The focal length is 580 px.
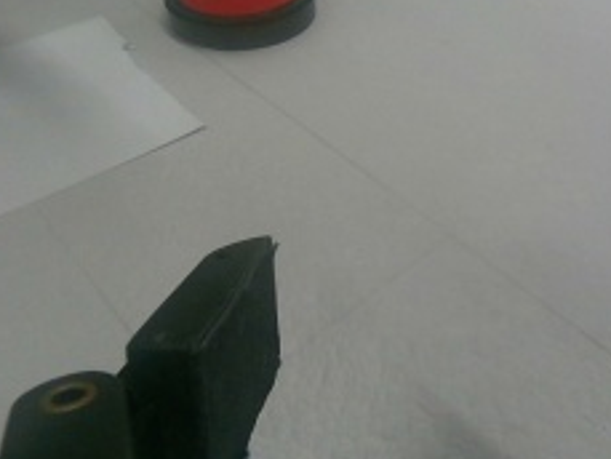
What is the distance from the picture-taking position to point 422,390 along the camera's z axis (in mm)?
145

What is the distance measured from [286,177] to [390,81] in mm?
70

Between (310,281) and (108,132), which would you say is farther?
(108,132)

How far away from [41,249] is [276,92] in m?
0.105

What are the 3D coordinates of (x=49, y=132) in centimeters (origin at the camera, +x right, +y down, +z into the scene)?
(-9.3, -3.6, 23.5)

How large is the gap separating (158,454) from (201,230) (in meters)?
0.124

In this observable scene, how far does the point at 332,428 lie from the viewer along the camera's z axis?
5.57 inches

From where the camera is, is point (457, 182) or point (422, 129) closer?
point (457, 182)

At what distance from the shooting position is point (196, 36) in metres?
0.269

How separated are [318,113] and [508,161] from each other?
76 millimetres

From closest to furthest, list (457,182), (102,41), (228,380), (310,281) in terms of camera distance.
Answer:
(228,380)
(310,281)
(457,182)
(102,41)

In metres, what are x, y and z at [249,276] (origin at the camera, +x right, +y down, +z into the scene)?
(-0.008, 0.007, 0.088)

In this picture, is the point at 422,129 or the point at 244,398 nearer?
the point at 244,398

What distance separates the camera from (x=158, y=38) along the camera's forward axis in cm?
27.7

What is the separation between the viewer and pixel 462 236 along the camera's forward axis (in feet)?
0.589

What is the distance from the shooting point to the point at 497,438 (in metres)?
0.134

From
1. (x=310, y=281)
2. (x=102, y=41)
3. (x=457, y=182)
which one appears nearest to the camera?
(x=310, y=281)

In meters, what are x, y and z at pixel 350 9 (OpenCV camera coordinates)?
(0.023, -0.108, 0.287)

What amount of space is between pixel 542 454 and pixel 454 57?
0.585ft

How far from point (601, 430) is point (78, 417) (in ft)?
0.392

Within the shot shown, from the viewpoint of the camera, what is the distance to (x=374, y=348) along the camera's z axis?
0.155 meters

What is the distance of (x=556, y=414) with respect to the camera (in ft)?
0.445

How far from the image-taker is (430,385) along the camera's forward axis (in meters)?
0.146
